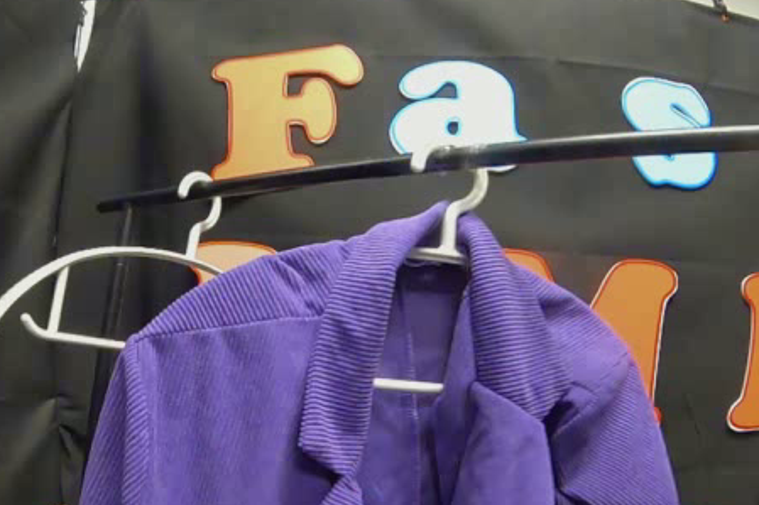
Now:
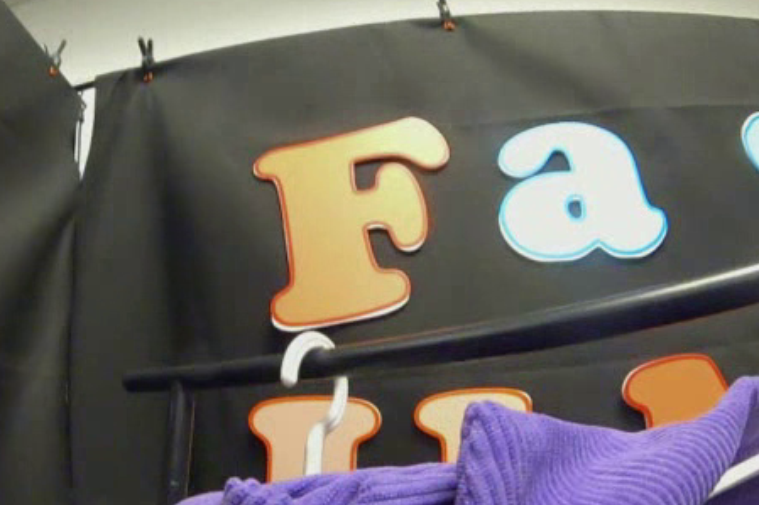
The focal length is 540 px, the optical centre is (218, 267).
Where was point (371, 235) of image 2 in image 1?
[291, 129]
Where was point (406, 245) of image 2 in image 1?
[316, 138]
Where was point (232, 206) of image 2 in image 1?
[192, 99]
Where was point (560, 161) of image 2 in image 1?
[450, 90]
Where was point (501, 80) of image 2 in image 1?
[421, 22]
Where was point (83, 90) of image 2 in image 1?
[85, 0]
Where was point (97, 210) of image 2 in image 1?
[89, 95]
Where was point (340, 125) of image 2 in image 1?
[284, 46]
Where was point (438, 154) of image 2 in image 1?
[354, 74]
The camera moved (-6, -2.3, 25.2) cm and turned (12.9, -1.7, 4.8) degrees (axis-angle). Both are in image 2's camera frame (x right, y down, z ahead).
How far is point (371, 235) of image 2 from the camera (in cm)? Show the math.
In image 1: (291, 129)
Lens distortion: too large to triangulate
Estimated depth ≈ 65.7 cm
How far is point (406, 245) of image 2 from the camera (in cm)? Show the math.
In image 1: (316, 138)
Lens distortion: too large to triangulate
Estimated depth ≈ 62.8 cm
